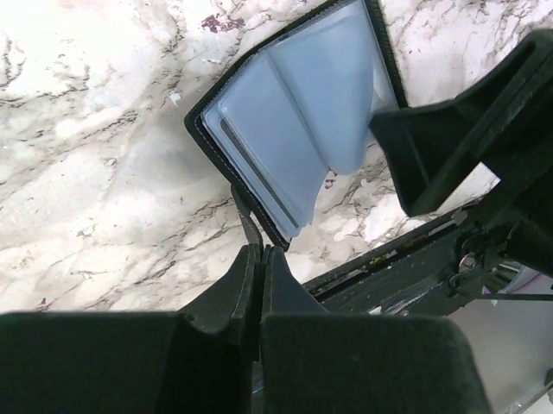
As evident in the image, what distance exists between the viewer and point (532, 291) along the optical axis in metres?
0.524

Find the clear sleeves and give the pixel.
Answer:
(316, 94)

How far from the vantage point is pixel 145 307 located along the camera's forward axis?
23.8 cm

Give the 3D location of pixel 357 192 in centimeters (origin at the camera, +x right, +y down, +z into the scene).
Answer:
(6.6, -1.6, 28.8)

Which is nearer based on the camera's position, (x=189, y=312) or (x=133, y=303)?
(x=189, y=312)

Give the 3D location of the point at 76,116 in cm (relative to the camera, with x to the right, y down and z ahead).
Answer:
(-10.8, -5.0, 17.8)

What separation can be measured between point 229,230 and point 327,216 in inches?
3.37

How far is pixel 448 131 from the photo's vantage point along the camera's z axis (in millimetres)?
172

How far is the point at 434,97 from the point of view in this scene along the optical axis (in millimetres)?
287

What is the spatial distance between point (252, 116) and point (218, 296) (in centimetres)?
12.1

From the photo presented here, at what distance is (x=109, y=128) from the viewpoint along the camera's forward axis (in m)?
0.187

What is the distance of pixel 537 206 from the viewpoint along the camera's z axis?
156 millimetres

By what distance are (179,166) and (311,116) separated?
89 mm

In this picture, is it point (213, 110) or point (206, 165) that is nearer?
point (213, 110)

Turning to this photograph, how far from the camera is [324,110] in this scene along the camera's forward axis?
0.702 ft

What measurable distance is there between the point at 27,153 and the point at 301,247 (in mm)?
195

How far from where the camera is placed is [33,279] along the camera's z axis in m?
0.198

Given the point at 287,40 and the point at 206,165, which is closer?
the point at 287,40
